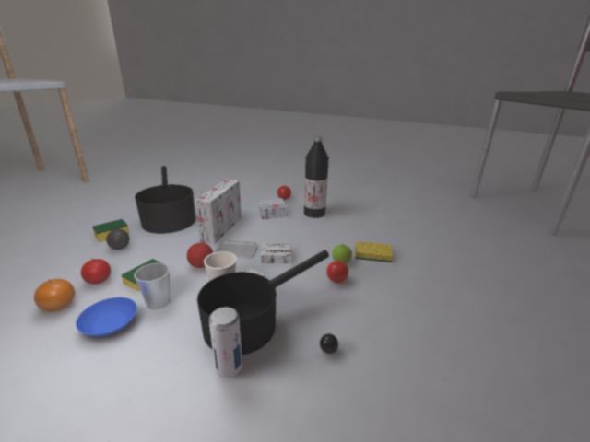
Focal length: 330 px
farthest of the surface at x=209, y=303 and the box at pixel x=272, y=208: box at pixel x=272, y=208
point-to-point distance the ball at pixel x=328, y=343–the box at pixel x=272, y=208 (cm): 69
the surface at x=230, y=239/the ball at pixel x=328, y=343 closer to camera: ball at pixel x=328, y=343
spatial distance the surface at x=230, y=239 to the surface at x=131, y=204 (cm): 55
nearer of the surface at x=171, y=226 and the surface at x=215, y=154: surface at x=171, y=226
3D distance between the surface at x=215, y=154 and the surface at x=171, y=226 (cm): 112
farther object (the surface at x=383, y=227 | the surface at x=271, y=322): surface at x=383, y=227
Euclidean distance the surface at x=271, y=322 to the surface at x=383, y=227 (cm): 68
